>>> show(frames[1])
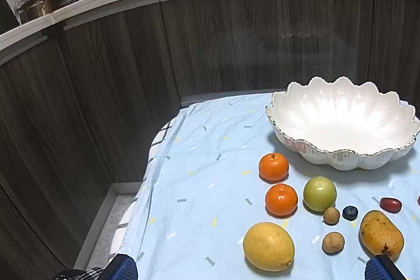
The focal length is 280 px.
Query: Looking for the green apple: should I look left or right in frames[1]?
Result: right
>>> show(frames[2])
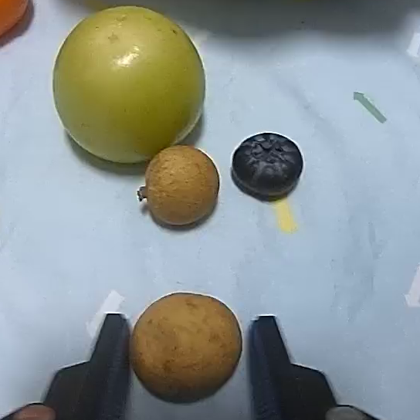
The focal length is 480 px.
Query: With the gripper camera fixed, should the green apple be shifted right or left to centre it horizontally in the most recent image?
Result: right
